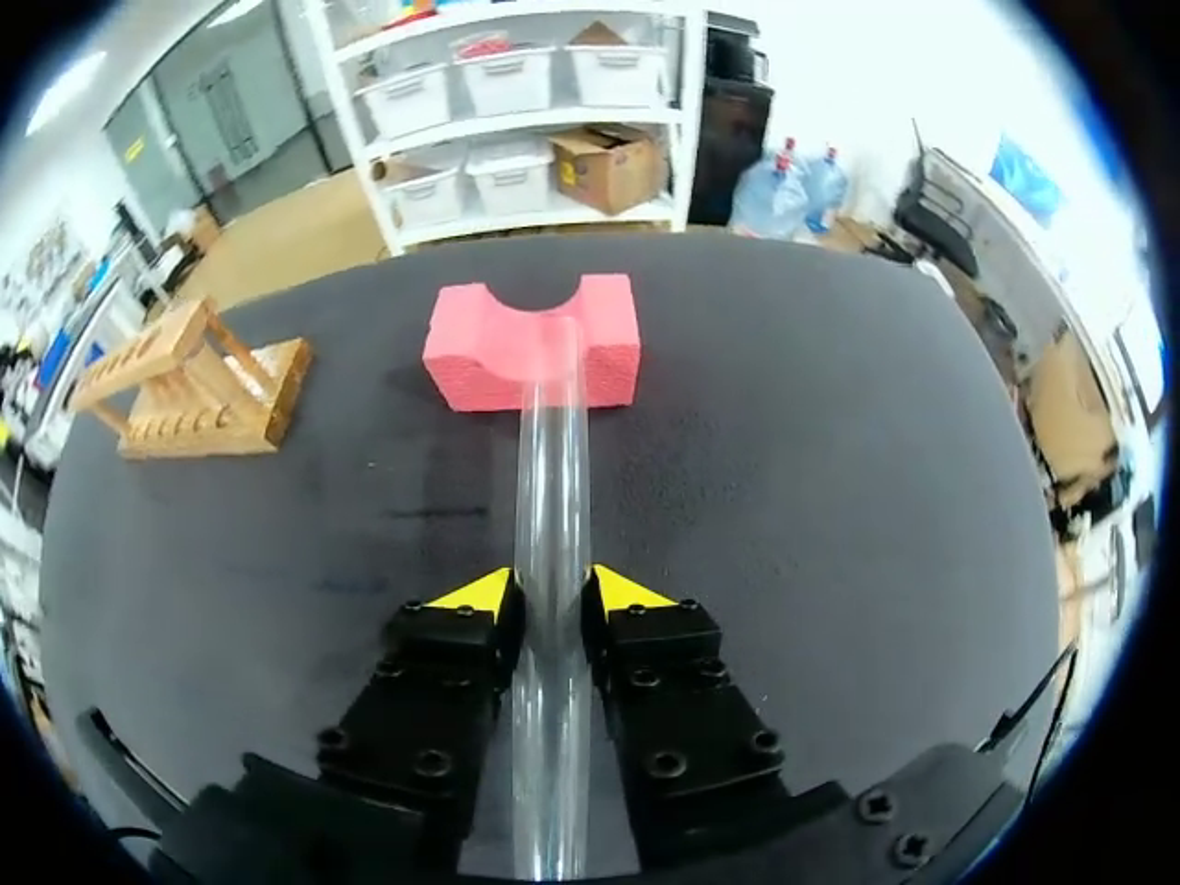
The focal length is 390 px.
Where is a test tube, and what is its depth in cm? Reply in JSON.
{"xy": [550, 686], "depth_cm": 9.0}
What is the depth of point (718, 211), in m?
1.386
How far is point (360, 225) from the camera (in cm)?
175.8
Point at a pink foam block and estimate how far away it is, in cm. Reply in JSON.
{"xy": [482, 358], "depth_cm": 14.3}
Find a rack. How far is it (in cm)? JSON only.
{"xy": [677, 111], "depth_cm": 90.4}
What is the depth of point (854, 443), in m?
0.151
